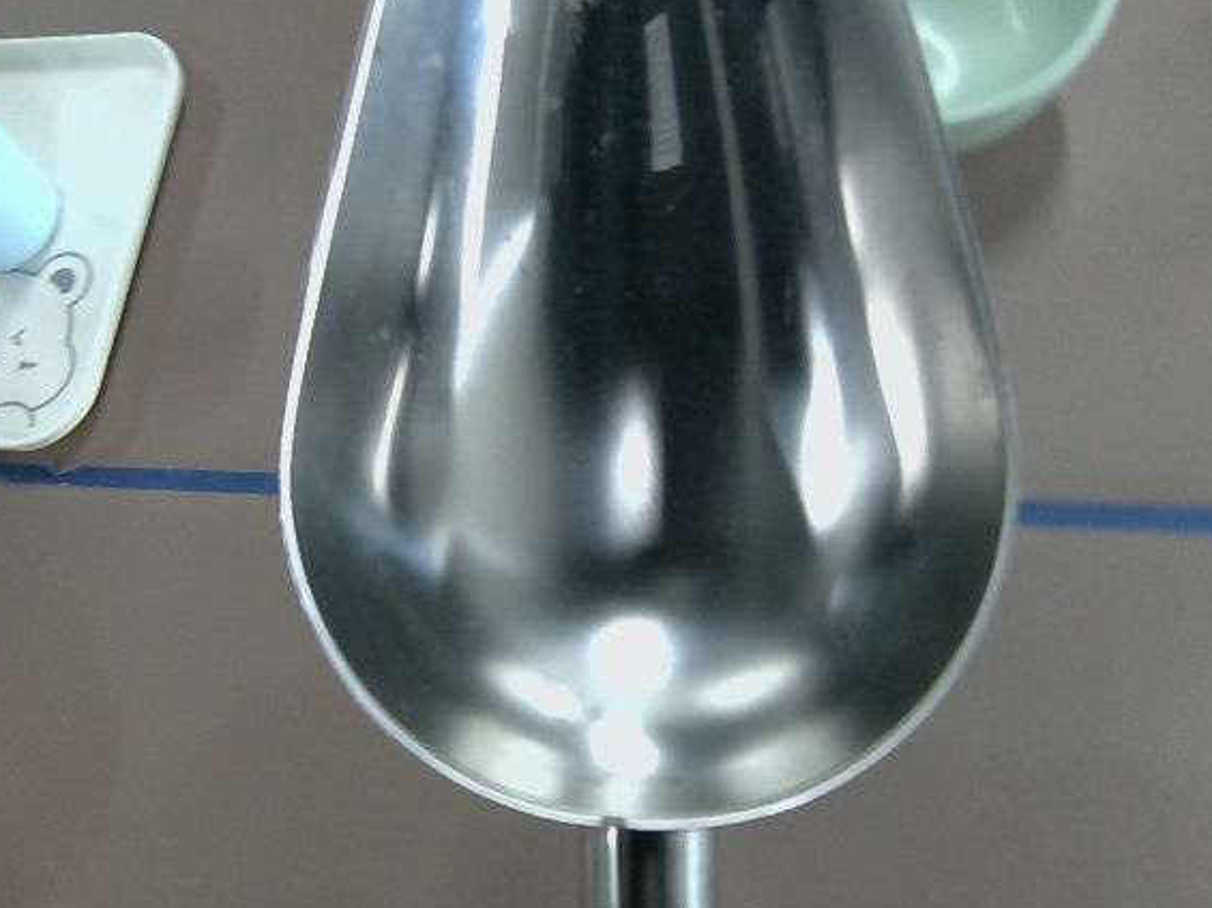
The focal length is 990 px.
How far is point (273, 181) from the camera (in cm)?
46.2
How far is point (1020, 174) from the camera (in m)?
0.387
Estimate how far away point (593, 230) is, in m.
0.172
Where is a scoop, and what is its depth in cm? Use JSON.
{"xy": [648, 423], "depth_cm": 17.2}
